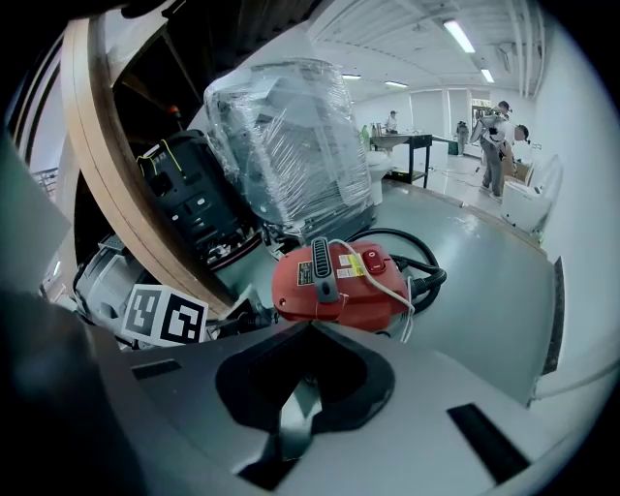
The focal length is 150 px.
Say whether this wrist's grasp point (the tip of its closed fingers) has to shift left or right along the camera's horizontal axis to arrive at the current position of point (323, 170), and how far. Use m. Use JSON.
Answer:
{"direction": "right", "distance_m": 0.073}

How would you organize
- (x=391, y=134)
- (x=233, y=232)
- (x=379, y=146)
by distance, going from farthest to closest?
(x=379, y=146), (x=391, y=134), (x=233, y=232)

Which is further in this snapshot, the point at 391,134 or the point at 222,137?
the point at 391,134

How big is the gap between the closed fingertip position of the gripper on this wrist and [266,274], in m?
0.861

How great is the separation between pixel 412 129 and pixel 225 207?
6.031 m

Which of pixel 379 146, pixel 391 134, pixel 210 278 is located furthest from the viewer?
pixel 379 146

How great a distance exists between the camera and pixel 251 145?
48.3 centimetres

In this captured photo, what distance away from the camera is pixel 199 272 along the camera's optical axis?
0.554 metres

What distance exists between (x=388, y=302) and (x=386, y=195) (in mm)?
1438

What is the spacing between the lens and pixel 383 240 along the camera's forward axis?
0.887 metres

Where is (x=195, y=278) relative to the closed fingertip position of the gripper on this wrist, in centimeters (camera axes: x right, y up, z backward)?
(-46.0, -6.7, -40.5)

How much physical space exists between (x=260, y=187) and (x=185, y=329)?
643mm

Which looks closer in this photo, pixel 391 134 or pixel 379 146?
pixel 391 134

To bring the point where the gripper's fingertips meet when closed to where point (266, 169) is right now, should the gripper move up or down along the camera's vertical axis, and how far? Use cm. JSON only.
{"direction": "up", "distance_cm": 37.9}

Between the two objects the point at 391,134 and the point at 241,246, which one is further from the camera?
the point at 391,134

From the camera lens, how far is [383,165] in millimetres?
965

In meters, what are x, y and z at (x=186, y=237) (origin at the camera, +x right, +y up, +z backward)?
(-0.913, 0.087, -0.912)

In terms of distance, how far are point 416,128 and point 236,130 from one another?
19.808 ft

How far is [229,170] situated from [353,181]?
0.673m

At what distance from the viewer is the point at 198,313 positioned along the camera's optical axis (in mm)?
134

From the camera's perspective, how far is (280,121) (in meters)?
0.448

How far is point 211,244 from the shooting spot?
1028 millimetres

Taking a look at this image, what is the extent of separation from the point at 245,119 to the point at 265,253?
0.858 meters

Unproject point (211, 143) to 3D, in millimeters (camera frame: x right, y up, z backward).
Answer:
(-536, 585, -620)

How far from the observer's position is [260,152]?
49.6 cm

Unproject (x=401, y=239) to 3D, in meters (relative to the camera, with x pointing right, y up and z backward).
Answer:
(0.598, 0.063, -0.853)

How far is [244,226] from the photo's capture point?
1140 millimetres
